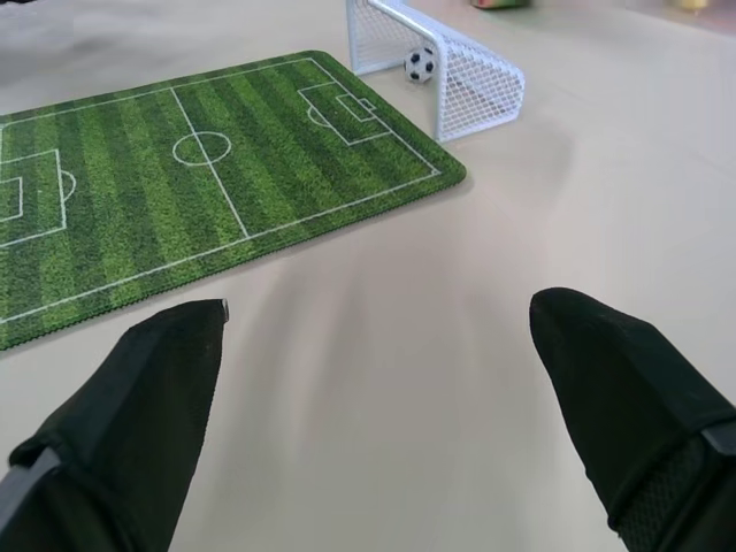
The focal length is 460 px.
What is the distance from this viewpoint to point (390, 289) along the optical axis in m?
0.180

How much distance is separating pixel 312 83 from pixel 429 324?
208 mm

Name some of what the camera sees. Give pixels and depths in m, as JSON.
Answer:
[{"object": "mat", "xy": [185, 173], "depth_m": 0.233}]

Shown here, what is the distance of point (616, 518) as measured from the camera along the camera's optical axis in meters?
0.072

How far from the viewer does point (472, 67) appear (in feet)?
0.791

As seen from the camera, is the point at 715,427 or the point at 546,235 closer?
the point at 715,427

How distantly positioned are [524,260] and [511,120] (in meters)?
0.121

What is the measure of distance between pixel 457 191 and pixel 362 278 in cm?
7.6

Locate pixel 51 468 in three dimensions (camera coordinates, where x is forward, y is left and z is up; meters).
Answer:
(0.055, 0.038, -0.024)

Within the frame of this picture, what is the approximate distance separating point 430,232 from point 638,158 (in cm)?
13.2

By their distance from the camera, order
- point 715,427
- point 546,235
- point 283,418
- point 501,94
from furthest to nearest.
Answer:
point 501,94, point 546,235, point 283,418, point 715,427

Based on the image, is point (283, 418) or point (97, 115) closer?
point (283, 418)

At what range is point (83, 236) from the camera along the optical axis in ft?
0.653

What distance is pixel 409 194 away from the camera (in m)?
0.221

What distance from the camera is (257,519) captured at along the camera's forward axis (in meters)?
0.122

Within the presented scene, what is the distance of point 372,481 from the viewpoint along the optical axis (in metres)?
0.130

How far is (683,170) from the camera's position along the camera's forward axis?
234 mm

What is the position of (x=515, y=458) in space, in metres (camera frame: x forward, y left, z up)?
(0.133, -0.045, -0.054)
